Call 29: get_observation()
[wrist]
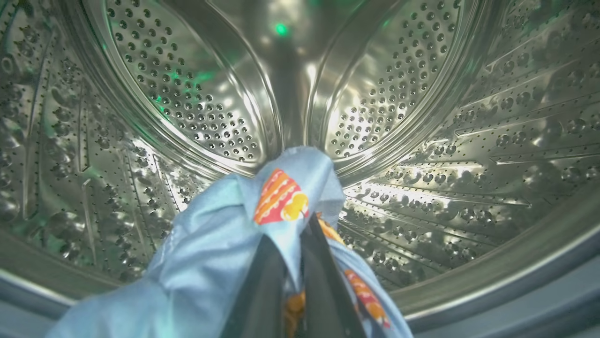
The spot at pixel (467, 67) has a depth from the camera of 30.1 centimetres.
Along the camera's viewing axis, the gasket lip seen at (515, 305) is 11.0 centimetres out.
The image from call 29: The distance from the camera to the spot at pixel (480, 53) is 28.7 centimetres.
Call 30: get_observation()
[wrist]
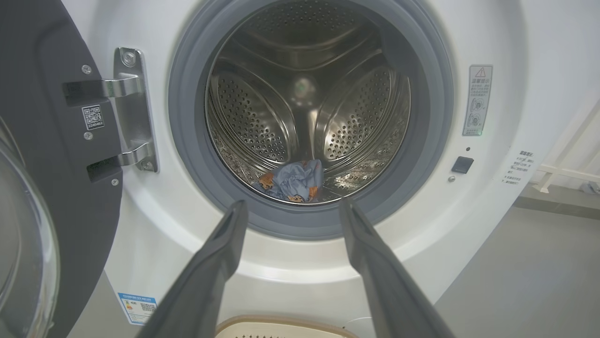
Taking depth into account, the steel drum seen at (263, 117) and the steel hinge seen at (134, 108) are 37.9 centimetres apart.
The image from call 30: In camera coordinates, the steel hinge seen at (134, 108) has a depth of 24.8 centimetres.
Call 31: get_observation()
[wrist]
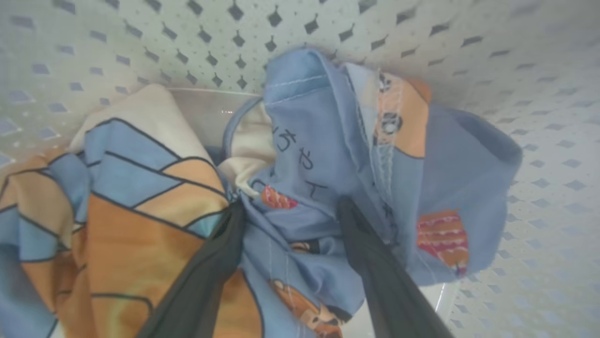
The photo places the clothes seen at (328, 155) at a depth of 10.3 centimetres.
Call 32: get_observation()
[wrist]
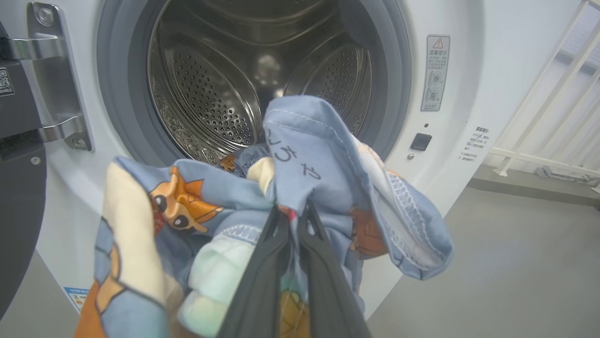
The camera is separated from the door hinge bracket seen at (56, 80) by 20.8 centimetres.
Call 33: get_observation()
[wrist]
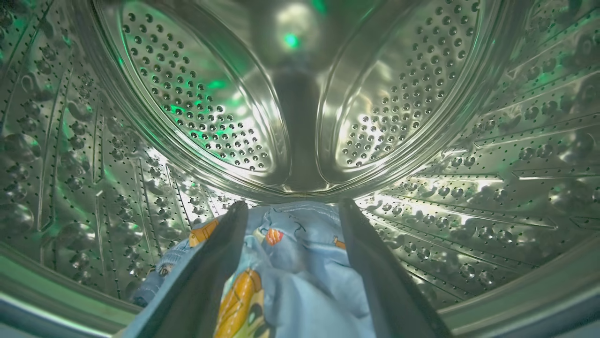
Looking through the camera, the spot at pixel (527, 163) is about 22.2 centimetres away.
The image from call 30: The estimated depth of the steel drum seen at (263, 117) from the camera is 61.2 centimetres.
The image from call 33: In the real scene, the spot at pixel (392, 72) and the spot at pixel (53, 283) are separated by 36.1 centimetres, point to point.
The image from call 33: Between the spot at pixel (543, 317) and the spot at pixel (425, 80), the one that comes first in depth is the spot at pixel (543, 317).
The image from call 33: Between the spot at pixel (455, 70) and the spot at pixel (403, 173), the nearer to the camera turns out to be the spot at pixel (455, 70).
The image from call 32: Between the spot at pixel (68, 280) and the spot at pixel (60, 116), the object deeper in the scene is the spot at pixel (68, 280).
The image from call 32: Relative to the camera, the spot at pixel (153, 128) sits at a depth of 29.1 centimetres.
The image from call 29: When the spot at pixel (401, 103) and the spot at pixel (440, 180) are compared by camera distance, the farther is the spot at pixel (401, 103).
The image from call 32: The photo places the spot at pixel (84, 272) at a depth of 32.8 centimetres.
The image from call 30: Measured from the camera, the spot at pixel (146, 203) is 30.3 centimetres away.
